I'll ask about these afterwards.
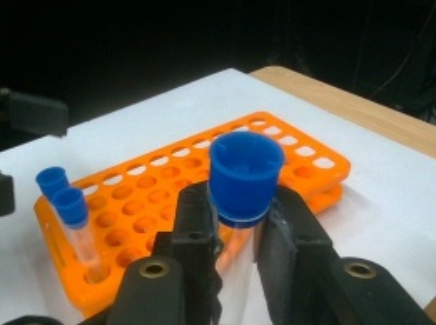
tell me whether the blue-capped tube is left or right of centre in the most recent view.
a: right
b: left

b

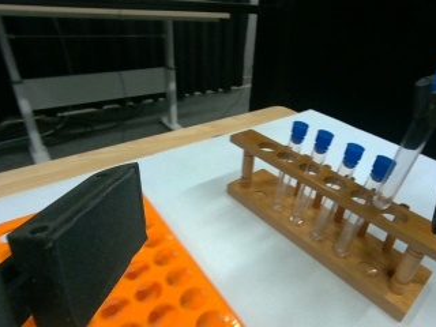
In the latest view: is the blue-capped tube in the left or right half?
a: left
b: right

b

